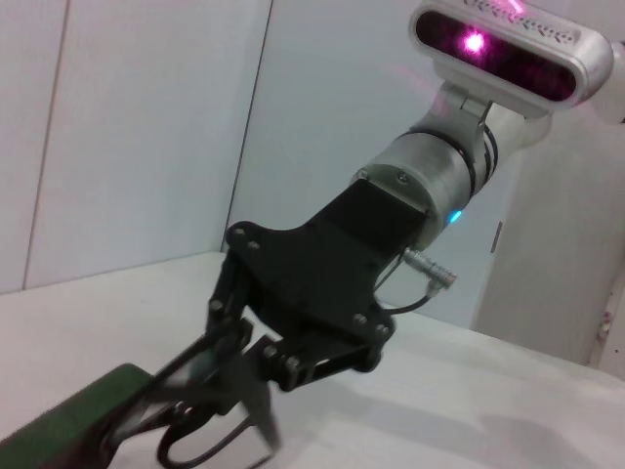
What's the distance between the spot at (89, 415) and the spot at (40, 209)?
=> 14.4 inches
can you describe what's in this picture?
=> A robot arm with a black gripper and a silver camera mounted on it reaches down over a white surface, near a dark green object and in front of white panels.
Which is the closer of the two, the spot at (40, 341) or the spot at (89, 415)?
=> the spot at (89, 415)
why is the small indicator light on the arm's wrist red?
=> It isn't red, the small light on the wrist is blue.
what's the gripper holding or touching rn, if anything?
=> Looks like a dark green object
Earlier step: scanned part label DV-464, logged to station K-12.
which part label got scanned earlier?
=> DV-464
